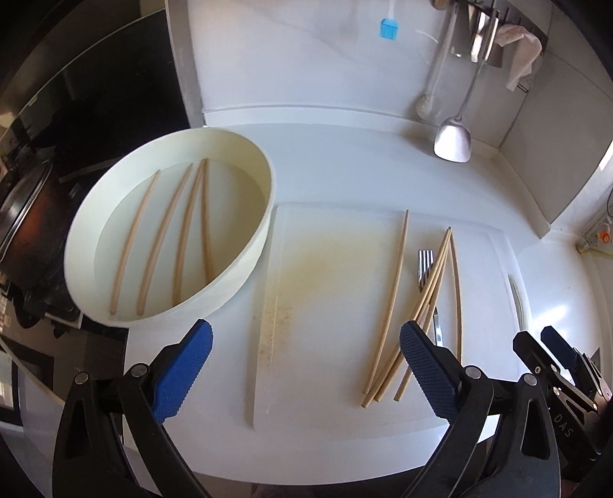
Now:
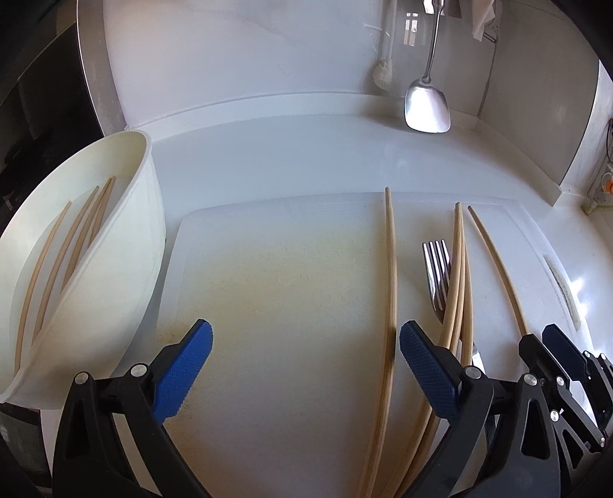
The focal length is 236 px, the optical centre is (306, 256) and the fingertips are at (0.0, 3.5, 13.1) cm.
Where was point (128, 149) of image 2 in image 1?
[226, 142]
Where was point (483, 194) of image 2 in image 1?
[476, 220]
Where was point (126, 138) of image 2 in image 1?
[226, 135]
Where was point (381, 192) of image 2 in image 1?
[403, 212]
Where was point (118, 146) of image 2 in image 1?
[217, 138]
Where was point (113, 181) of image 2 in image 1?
[208, 162]
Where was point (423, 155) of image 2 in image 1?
[441, 180]
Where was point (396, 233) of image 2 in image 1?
[406, 242]
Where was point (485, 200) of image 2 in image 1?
[475, 227]
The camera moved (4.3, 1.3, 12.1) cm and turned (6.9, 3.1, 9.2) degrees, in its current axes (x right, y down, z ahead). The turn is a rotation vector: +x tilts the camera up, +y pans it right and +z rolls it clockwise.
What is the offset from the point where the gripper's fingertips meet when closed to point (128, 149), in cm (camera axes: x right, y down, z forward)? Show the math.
Match in image 1: (226, 142)
Lens distortion: too large to triangulate
Estimated depth ~ 17.3 cm
Right of the camera ~ -18.4 cm
Down from the camera ~ -11.1 cm
Offset = (right, down, depth) - fingertips = (-18.4, -11.1, 17.3) - (0.0, 3.5, 13.1) = (-18.4, -14.6, 4.2) cm
Between the fingers? no
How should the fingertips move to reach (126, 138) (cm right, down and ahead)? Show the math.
Match in image 1: (226, 135)
Lens distortion: too large to triangulate
Estimated depth ~ 16.5 cm
Right of the camera ~ -18.4 cm
Down from the camera ~ -12.0 cm
Offset = (right, down, depth) - fingertips = (-18.4, -12.0, 16.5) - (0.0, 3.5, 13.1) = (-18.4, -15.5, 3.4) cm
Between the fingers? no
